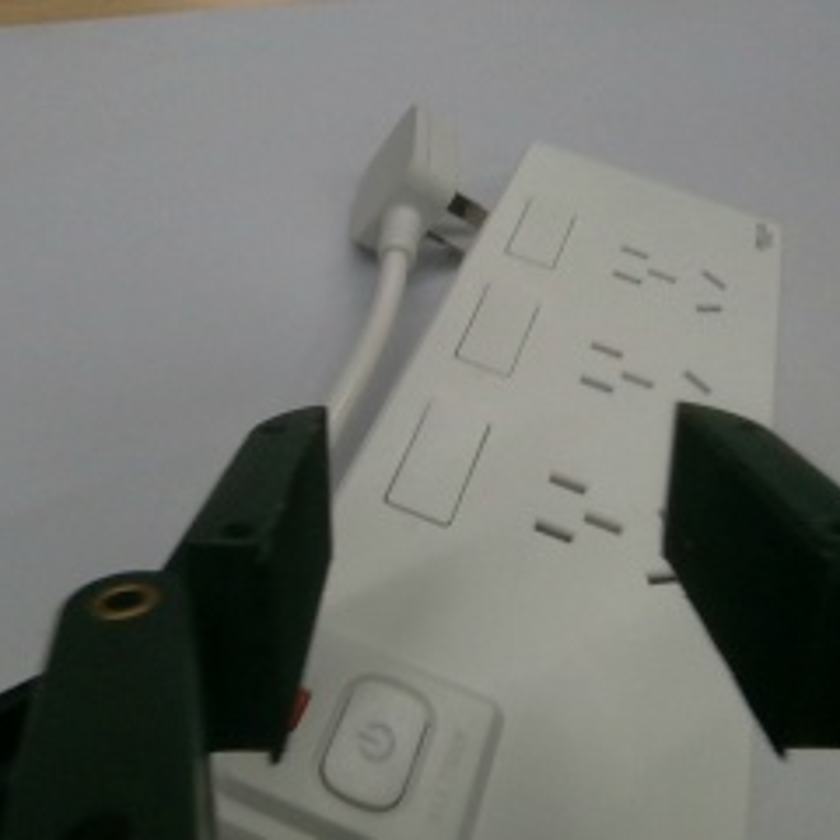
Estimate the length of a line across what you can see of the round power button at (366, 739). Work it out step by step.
Actual span ≈ 1.2 cm
Edges: (337, 728), (413, 756)
Span in the image = √((413 − 337)² + (756 − 728)²) = 81 px
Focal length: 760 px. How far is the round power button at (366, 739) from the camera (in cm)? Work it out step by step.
Depth = focal length × actual span ÷ span in the image = 760 × 1.2 ÷ 81 = 11.3 cm
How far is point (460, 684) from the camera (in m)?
0.127
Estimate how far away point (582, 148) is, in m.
0.296
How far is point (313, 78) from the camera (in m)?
0.298
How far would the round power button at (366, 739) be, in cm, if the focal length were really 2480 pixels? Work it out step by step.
Depth = focal length × actual span ÷ span in the image = 2480 × 1.2 ÷ 81 = 36.7 cm
